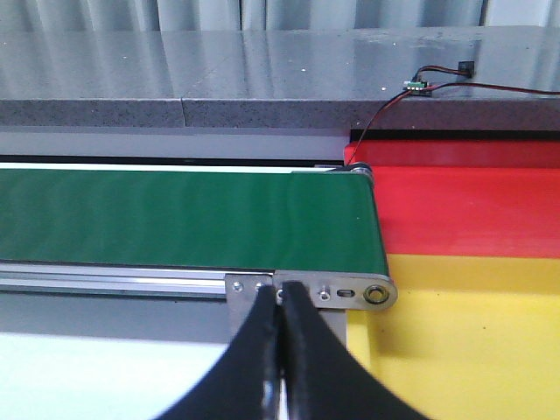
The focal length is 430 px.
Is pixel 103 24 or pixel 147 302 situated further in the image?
pixel 103 24

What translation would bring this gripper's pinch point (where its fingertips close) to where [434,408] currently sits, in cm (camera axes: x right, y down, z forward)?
(9.6, 9.9, 15.7)

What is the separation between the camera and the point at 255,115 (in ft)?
1.833

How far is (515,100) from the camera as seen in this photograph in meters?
0.515

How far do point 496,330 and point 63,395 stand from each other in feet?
1.022

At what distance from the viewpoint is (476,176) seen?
543mm

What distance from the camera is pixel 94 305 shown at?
36.5 cm

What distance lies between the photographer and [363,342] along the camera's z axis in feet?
0.944

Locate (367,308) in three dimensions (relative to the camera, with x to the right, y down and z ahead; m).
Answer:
(0.060, 0.073, 0.289)

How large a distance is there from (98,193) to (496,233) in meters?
0.388

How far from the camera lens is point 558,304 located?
34.5 cm

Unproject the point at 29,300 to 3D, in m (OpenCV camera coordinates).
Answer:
(-0.212, 0.086, 0.372)

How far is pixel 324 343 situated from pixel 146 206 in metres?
0.315

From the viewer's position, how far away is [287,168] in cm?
59.1

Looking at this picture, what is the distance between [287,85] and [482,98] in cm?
24.9

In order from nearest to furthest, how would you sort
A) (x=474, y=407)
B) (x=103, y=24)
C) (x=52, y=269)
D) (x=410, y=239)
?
(x=474, y=407), (x=52, y=269), (x=410, y=239), (x=103, y=24)

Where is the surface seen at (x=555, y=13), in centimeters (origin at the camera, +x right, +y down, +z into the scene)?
(62.3, -41.8, 97.0)

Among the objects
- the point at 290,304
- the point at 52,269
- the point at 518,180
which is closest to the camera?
the point at 290,304

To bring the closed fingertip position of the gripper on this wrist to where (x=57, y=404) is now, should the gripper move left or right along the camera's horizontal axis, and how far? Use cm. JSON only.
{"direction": "left", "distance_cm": 14.8}

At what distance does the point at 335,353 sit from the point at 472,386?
0.840 ft

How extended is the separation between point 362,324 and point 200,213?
156 mm

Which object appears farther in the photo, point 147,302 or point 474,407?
point 147,302

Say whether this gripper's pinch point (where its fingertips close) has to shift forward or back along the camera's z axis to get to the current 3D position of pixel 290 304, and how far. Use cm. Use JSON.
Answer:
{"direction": "back", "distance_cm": 1.8}

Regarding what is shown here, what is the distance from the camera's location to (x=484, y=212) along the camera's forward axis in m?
0.470

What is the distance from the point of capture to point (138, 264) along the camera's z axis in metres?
0.301

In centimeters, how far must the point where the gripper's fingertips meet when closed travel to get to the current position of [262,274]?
17.5

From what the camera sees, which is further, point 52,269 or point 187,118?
point 187,118
